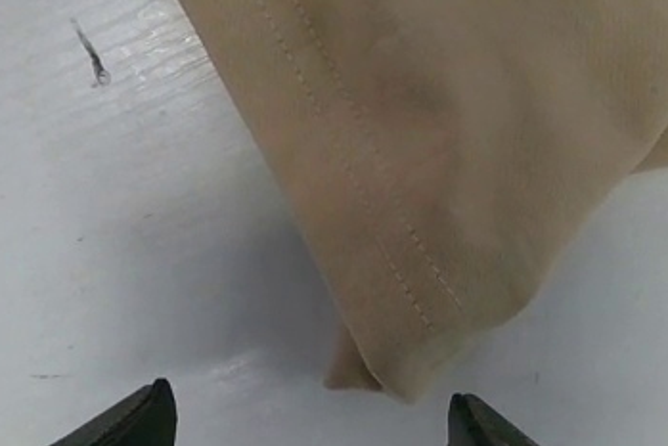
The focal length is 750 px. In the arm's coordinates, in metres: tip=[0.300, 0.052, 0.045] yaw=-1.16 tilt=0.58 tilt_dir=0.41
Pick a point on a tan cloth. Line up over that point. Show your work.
Tan cloth: at (454, 41)
Spot straight below the gripper: (316, 345)
Gap right in the picture ≈ 0.030 m
Gap up in the picture ≈ 0.071 m
Picture right, in the arm's axes = (cos(yaw), sin(yaw)) = (cos(-1.16), sin(-1.16)) = (0.399, -0.917)
Picture up, in the arm's axes = (-sin(yaw), cos(yaw)) = (0.917, 0.399)
Move = gap right * picture right + gap up * picture up = 0.030 * (0.399, -0.917) + 0.071 * (0.917, 0.399) = (0.077, 0.001) m
New position = tip + move = (0.300, 0.052) + (0.077, 0.001) = (0.377, 0.053) m
Distance to move = sqrt(0.077^2 + 0.001^2) = 0.077 m
Lined up already (within 0.02 m)? 0.077 >= 0.02, so no
